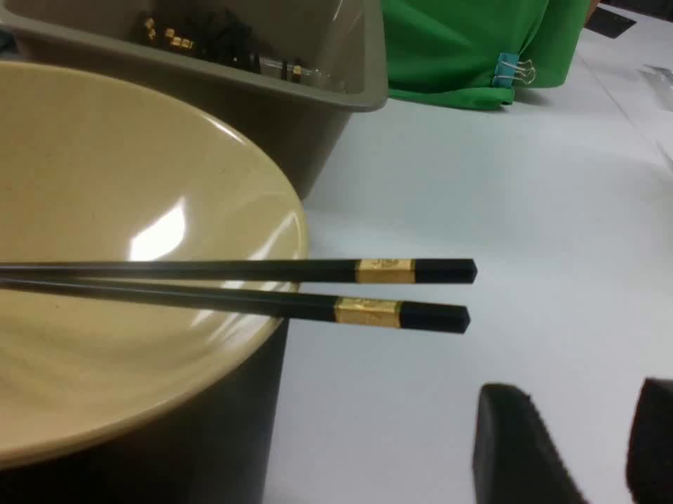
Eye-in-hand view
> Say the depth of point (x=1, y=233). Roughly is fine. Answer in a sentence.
The depth of point (x=1, y=233) is 30 cm.
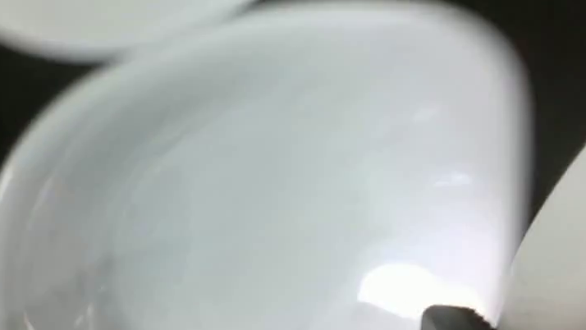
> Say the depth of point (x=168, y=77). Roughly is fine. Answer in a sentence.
The depth of point (x=168, y=77) is 16 cm.
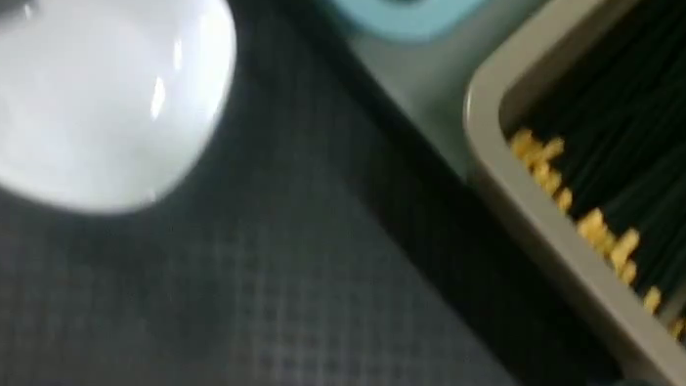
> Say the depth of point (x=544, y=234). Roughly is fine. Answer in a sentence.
The depth of point (x=544, y=234) is 35 cm.
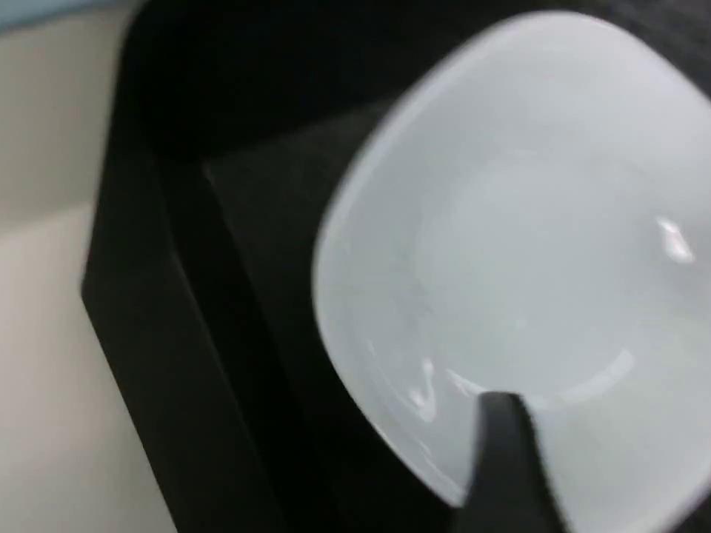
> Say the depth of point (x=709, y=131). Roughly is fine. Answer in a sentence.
The depth of point (x=709, y=131) is 17 cm.
